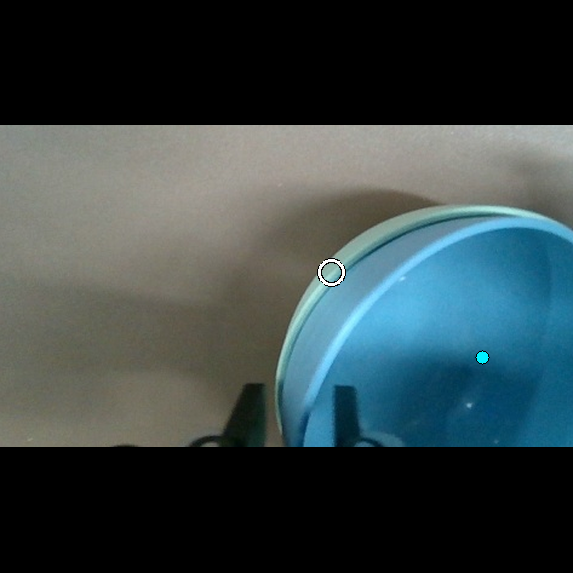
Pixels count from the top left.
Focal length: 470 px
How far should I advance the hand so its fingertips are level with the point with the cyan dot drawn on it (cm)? Roughly 5.0 cm
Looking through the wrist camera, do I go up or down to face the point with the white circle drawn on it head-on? Up
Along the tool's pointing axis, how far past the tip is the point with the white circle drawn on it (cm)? Roughly 0.6 cm
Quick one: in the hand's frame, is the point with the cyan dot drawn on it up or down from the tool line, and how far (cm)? Up 1.0 cm
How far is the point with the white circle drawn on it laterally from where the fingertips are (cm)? Right 1.1 cm
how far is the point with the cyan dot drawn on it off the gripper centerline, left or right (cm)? Right 8.0 cm
